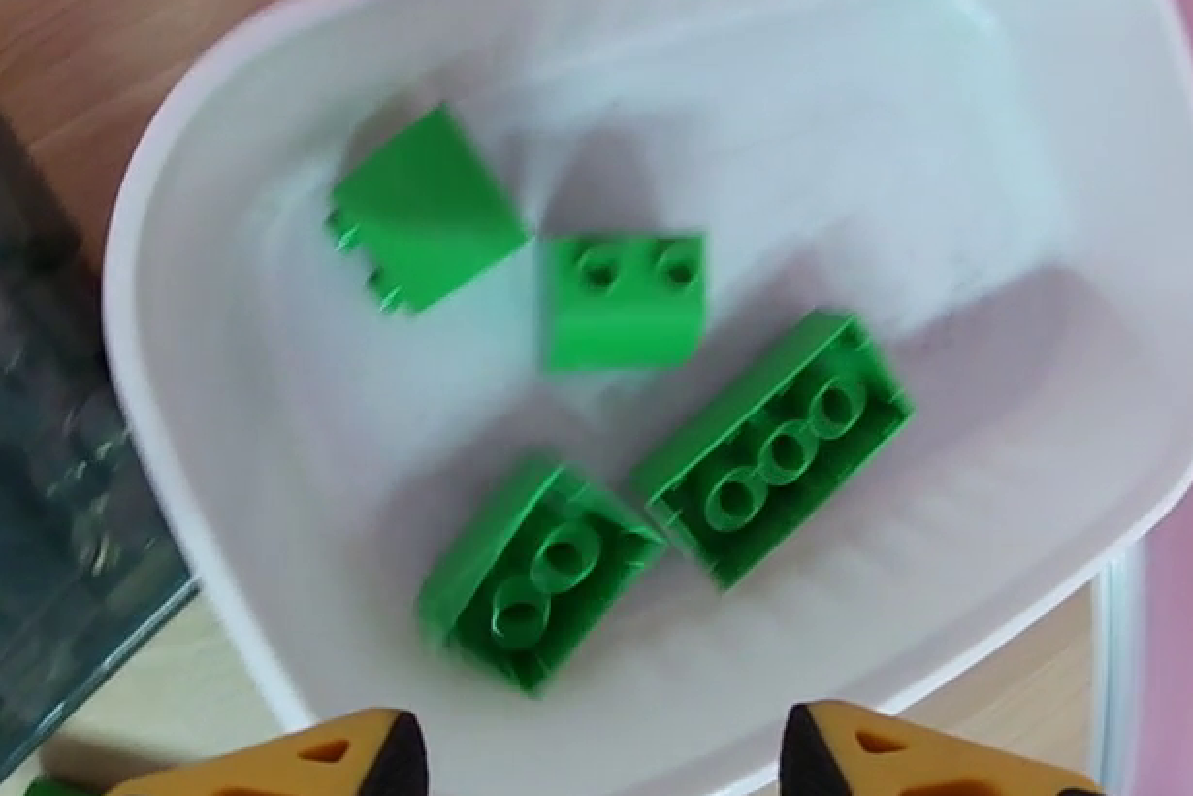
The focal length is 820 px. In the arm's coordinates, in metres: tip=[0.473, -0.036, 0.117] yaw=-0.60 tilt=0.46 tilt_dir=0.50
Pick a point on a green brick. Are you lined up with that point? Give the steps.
Green brick: pixel (553, 548)
Going straight down, the gripper lands at: (518, 547)
Gap right in the image ≈ 0.008 m
Gap up in the image ≈ -0.002 m
Image right, in the arm's axes = (cos(yaw), sin(yaw)) = (cos(-0.60), sin(-0.60)) = (0.825, -0.565)
Image up, in the arm's axes = (-sin(yaw), cos(yaw)) = (0.565, 0.825)
Move = gap right × image right + gap up × image up = 0.008 × (0.825, -0.565) + (-0.002) × (0.565, 0.825) = (0.005, -0.006) m
Goal = tip + move = (0.473, -0.036) + (0.005, -0.006) = (0.478, -0.042) m
Distance to move = √(0.005² + (-0.006)²) = 0.008 m
Lined up (within 0.02 m)? 0.008 < 0.02, so yes
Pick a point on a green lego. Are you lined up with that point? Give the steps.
Green lego: pixel (806, 416)
Going straight down, the gripper lands at: (518, 547)
Gap right in the image ≈ 0.067 m
Gap up in the image ≈ 0.025 m
Image right, in the arm's axes = (cos(yaw), sin(yaw)) = (cos(-0.60), sin(-0.60)) = (0.825, -0.565)
Image up, in the arm's axes = (-sin(yaw), cos(yaw)) = (0.565, 0.825)
Move = gap right × image right + gap up × image up = 0.067 × (0.825, -0.565) + 0.025 × (0.565, 0.825) = (0.069, -0.017) m
Goal = tip + move = (0.473, -0.036) + (0.069, -0.017) = (0.542, -0.053) m
Distance to move = √(0.069² + (-0.017)²) = 0.071 m
Lined up (within 0.02 m)? 0.071 ≥ 0.02, so no
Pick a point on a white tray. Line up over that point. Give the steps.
White tray: pixel (902, 76)
Going straight down, the gripper lands at: (518, 547)
Gap right in the image ≈ 0.108 m
Gap up in the image ≈ 0.113 m
Image right, in the arm's axes = (cos(yaw), sin(yaw)) = (cos(-0.60), sin(-0.60)) = (0.825, -0.565)
Image up, in the arm's axes = (-sin(yaw), cos(yaw)) = (0.565, 0.825)
Move = gap right × image right + gap up × image up = 0.108 × (0.825, -0.565) + 0.113 × (0.565, 0.825) = (0.153, 0.032) m
Goal = tip + move = (0.473, -0.036) + (0.153, 0.032) = (0.626, -0.004) m
Distance to move = √(0.153² + 0.032²) = 0.156 m
Lined up already (within 0.02 m)? 0.156 ≥ 0.02, so no
